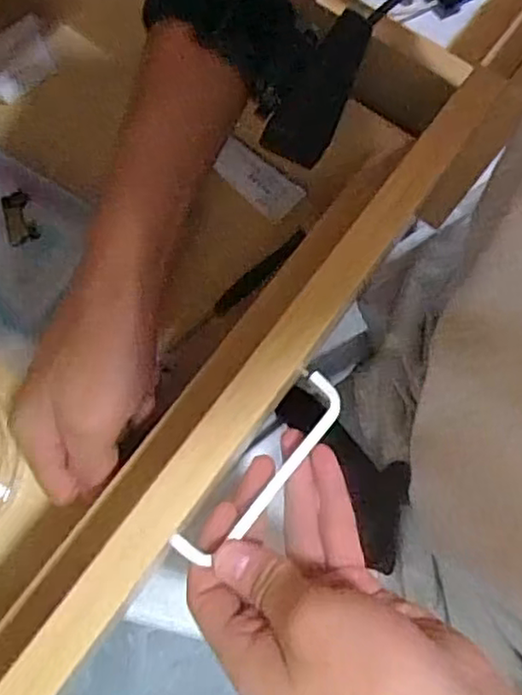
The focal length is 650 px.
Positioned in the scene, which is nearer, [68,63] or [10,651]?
[10,651]

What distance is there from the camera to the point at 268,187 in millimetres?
391

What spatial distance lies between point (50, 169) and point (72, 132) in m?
0.03

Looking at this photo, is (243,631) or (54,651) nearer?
(54,651)

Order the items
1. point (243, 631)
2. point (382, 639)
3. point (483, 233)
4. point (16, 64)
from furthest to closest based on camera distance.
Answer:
point (16, 64), point (483, 233), point (243, 631), point (382, 639)

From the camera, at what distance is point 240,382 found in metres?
0.25

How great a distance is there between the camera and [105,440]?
26.9cm

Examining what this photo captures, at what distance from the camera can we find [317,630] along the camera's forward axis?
255mm

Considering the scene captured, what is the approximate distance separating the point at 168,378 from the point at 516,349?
18.0cm

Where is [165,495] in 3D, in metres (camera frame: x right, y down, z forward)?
(-0.034, 0.051, 0.237)

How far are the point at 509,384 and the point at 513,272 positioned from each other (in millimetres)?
49

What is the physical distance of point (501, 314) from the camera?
304 mm

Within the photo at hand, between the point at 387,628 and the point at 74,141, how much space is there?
0.31m

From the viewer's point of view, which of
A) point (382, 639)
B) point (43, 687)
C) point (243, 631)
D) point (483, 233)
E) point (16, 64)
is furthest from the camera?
point (16, 64)

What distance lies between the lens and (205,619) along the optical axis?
292 millimetres

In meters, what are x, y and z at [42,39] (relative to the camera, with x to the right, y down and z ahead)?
(-0.149, -0.210, 0.412)

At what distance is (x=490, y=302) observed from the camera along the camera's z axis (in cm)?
31.2

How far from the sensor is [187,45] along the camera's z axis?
0.25 meters

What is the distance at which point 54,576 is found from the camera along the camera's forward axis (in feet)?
0.87

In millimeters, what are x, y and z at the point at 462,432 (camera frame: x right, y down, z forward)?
(94, 38, 316)

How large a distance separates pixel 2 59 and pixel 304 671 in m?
0.39

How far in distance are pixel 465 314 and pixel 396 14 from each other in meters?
0.24

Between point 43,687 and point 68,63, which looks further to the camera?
point 68,63
